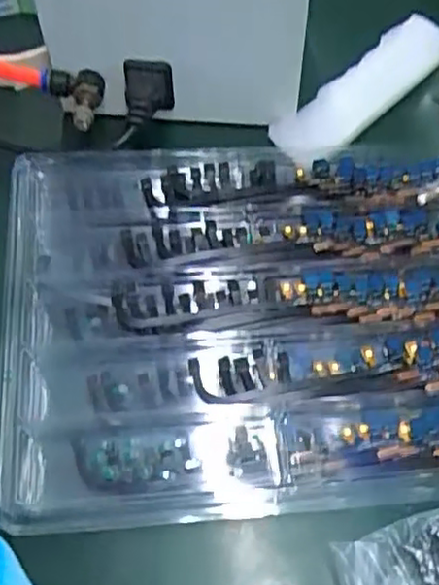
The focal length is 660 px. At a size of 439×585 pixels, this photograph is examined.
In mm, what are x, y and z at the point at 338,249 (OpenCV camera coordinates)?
(68, -23, 385)

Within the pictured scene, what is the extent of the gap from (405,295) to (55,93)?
9.92 inches

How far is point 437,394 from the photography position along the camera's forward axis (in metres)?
0.33

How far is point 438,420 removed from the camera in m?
0.33

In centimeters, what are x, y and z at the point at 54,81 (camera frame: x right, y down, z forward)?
(-10.3, -12.9, 45.3)

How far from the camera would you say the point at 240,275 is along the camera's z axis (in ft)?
1.23

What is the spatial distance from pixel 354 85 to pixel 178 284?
0.20 m

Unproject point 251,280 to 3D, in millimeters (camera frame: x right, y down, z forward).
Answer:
(18, -5, 373)

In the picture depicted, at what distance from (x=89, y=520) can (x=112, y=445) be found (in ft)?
0.12

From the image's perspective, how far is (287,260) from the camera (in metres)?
0.38

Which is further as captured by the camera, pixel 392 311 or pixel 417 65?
pixel 417 65

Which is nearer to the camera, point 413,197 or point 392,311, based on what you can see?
point 392,311

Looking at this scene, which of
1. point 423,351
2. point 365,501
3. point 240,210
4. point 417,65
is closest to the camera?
point 365,501

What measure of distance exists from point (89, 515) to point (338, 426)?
130 mm

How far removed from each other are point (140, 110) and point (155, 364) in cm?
19.9

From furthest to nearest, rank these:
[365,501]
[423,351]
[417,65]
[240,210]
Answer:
[417,65] > [240,210] > [423,351] > [365,501]

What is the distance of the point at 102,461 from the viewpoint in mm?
315

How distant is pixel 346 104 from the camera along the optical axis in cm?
47.4

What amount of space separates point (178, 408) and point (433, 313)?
0.15m

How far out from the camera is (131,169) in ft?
1.37

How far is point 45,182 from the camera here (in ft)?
1.37

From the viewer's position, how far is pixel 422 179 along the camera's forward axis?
0.42 m

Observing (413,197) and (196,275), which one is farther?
(413,197)
